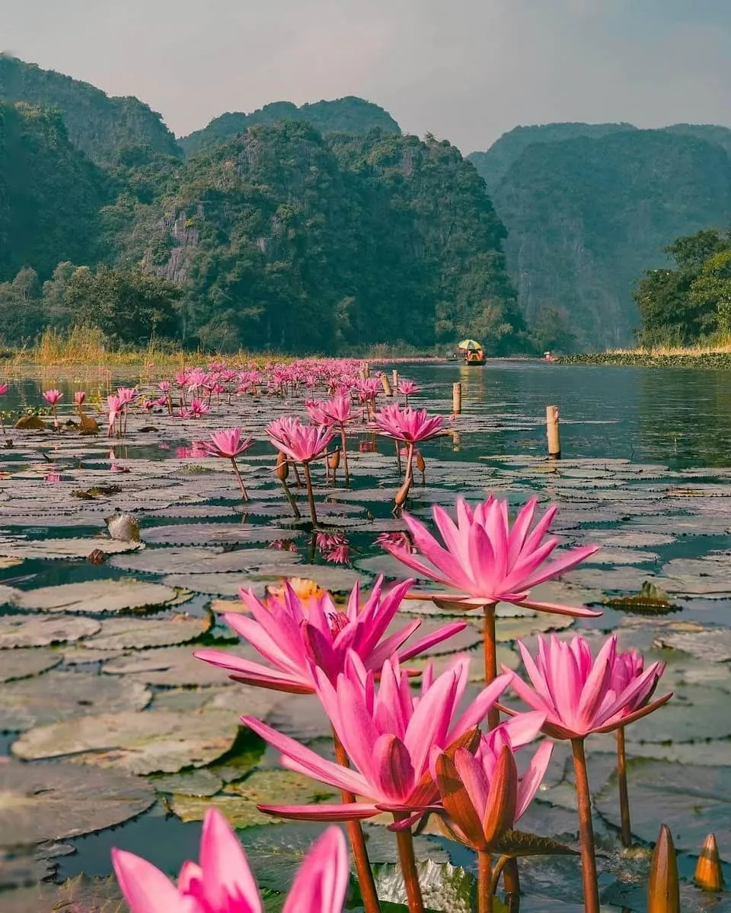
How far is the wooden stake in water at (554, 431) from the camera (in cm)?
670.3
